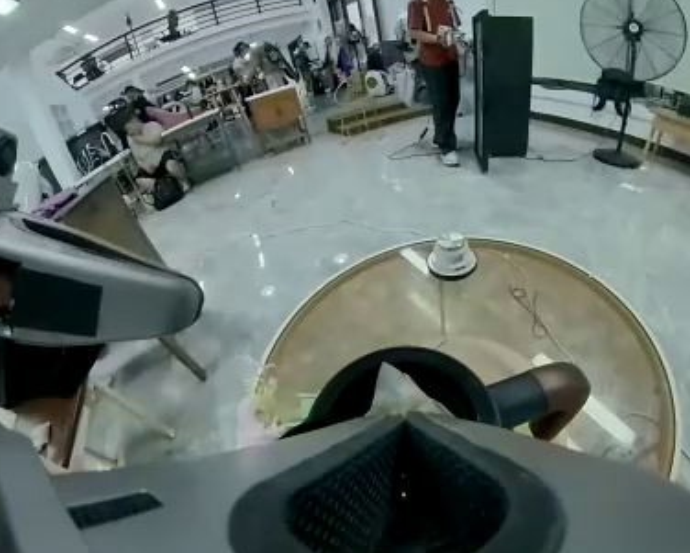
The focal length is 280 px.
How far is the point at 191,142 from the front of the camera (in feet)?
10.087

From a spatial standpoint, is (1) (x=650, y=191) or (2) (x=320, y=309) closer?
(2) (x=320, y=309)

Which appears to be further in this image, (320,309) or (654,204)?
(654,204)

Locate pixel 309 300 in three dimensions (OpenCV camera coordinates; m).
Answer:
(-0.066, 0.044, 0.518)

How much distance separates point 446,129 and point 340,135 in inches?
69.21

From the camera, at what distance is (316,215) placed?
5.798 ft

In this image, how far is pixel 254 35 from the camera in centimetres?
565.8

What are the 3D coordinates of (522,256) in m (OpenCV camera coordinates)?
(0.320, -0.038, 0.435)

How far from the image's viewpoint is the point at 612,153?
1.437m

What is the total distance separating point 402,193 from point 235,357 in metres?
1.308

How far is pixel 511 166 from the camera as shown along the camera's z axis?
1649 millimetres

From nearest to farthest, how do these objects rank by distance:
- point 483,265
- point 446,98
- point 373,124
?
point 483,265, point 446,98, point 373,124

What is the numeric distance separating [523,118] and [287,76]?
3895mm

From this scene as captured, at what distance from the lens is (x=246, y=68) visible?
3938mm

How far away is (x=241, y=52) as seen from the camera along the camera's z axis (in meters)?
3.870

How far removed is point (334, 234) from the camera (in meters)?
1.538

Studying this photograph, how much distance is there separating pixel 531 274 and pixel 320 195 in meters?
1.756
